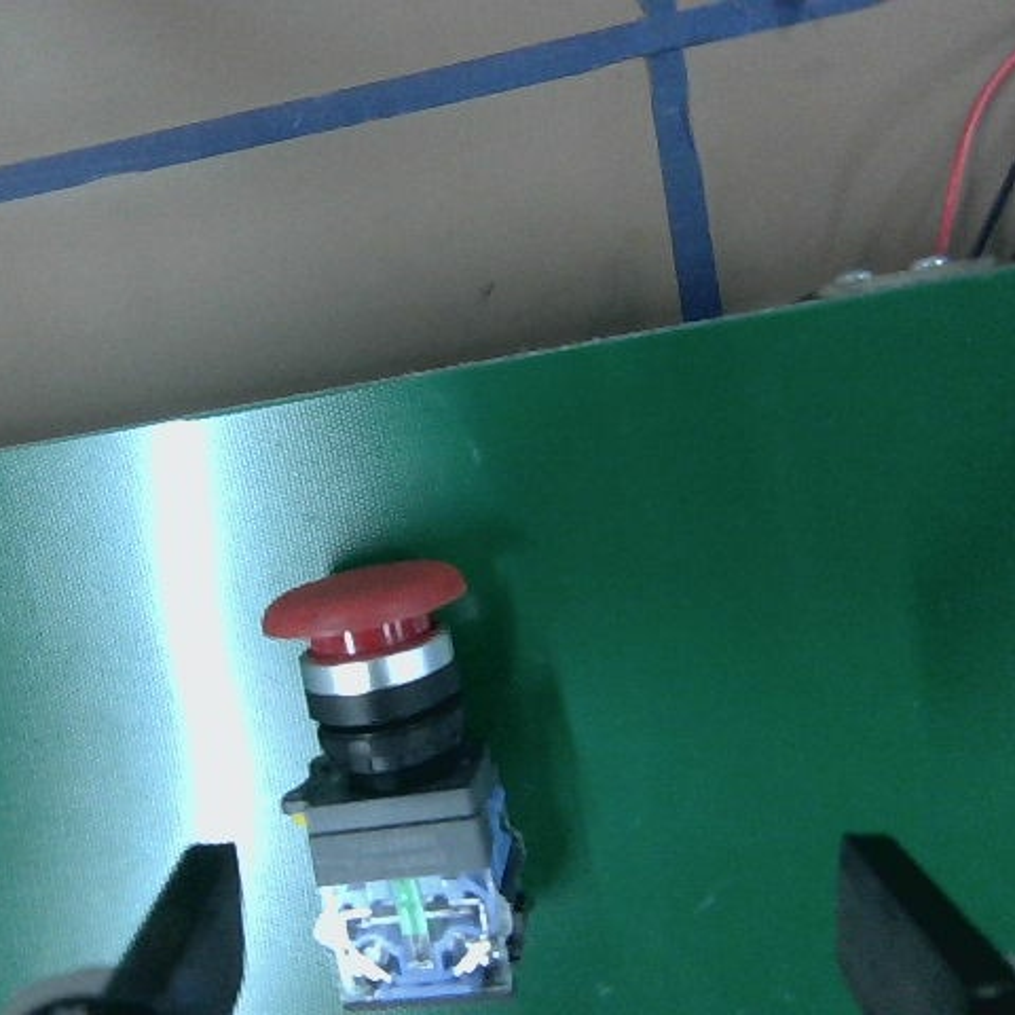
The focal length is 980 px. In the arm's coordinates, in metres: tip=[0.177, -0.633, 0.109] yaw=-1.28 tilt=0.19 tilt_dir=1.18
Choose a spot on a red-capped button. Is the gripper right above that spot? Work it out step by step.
Red-capped button: pixel (364, 612)
Where the gripper would land: (551, 784)
Error right in the picture ≈ -0.031 m
Error up in the picture ≈ 0.039 m
Picture right, in the arm's axes = (cos(yaw), sin(yaw)) = (cos(-1.28), sin(-1.28)) = (0.287, -0.958)
Picture up, in the arm's axes = (-sin(yaw), cos(yaw)) = (0.958, 0.287)
Move = error right * picture right + error up * picture up = -0.031 * (0.287, -0.958) + 0.039 * (0.958, 0.287) = (0.028, 0.041) m
New position = tip + move = (0.177, -0.633) + (0.028, 0.041) = (0.205, -0.592) m
Distance to move = sqrt(0.028^2 + 0.041^2) = 0.050 m
Lined up (within 0.02 m)? 0.050 >= 0.02, so no
